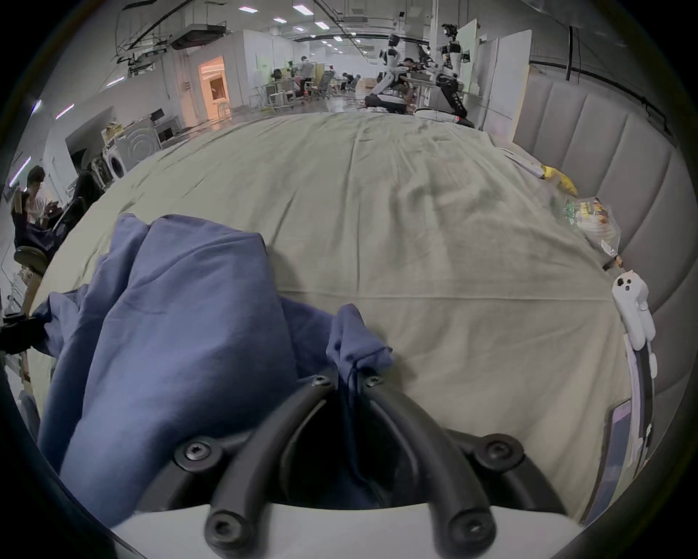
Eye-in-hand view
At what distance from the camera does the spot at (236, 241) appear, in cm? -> 15.3 cm
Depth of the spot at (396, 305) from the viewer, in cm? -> 13.8 cm
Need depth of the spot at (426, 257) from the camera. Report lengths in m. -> 0.163 m
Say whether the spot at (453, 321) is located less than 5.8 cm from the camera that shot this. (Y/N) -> N
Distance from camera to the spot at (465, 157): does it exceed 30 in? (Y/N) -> N
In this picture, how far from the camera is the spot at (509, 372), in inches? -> 4.1 in
